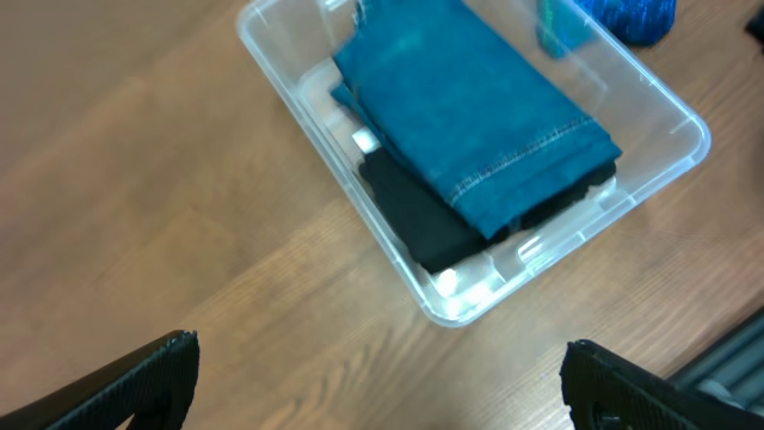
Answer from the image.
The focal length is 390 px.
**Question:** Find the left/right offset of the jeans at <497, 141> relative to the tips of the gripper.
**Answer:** Measured left/right from the fingertips, the jeans at <497, 141> sits 0.110 meters to the right.

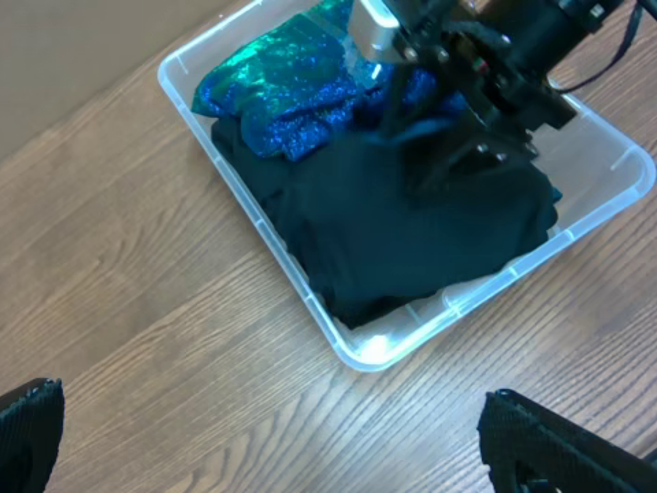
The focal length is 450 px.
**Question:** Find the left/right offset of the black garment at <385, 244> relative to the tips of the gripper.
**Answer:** Measured left/right from the fingertips, the black garment at <385, 244> sits 0.086 meters to the right.

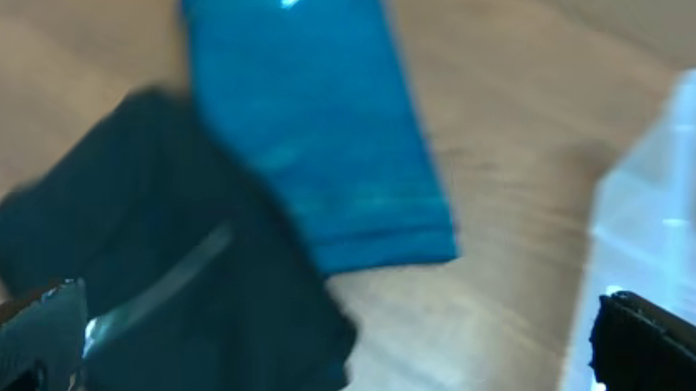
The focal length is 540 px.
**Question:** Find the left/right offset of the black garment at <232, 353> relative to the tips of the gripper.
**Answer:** Measured left/right from the fingertips, the black garment at <232, 353> sits 0.063 meters to the left.

